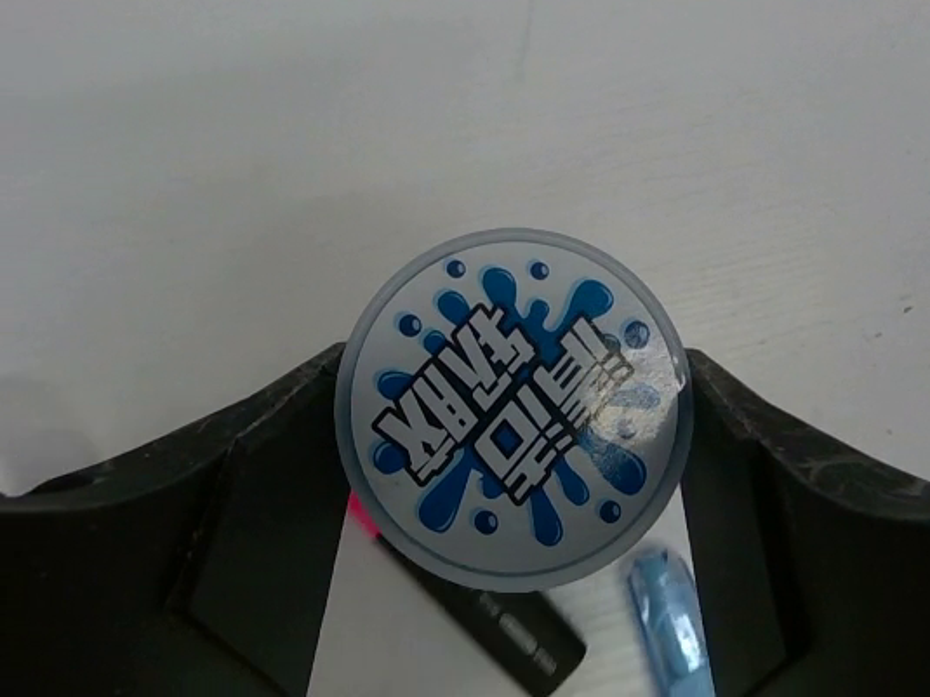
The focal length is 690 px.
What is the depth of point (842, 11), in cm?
25.5
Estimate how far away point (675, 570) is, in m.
0.214
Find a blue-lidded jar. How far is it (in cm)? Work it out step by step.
Pixel: (515, 385)
Edges: (513, 230), (513, 590)
Span in pixels = 590 - 230 = 360 px
Actual span ≈ 6.2 cm
Depth = focal length · actual span / span in pixels = 690 · 6.2 / 360 = 11.9 cm
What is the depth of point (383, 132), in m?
0.235
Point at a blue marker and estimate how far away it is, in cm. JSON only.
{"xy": [663, 584], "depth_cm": 20.9}
